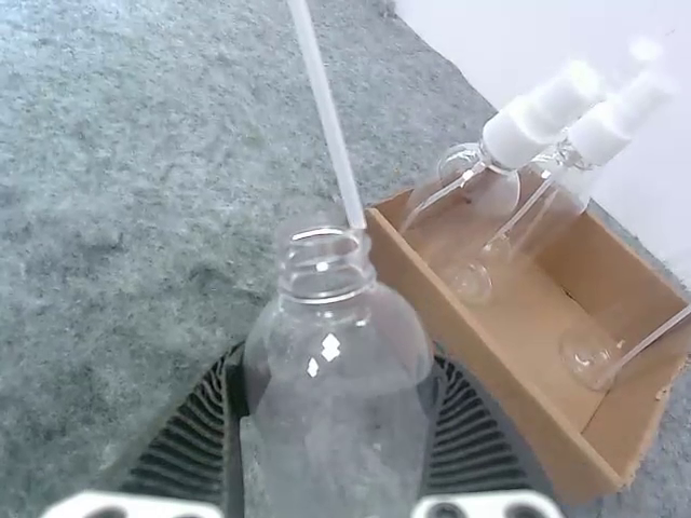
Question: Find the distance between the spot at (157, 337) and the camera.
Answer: 20 centimetres

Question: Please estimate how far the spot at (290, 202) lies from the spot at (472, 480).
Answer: 21 centimetres

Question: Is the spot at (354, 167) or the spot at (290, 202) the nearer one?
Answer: the spot at (290, 202)

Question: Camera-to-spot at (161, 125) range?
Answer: 27 centimetres

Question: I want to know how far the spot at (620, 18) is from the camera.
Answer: 38 centimetres

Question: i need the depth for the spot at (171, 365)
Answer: 20 centimetres

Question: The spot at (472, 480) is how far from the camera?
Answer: 8 centimetres

